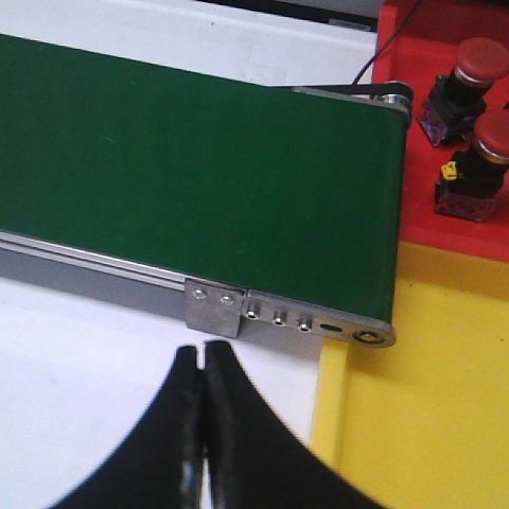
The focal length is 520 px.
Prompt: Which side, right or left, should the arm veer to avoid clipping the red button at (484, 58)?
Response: Left

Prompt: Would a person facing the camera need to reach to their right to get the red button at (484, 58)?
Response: No

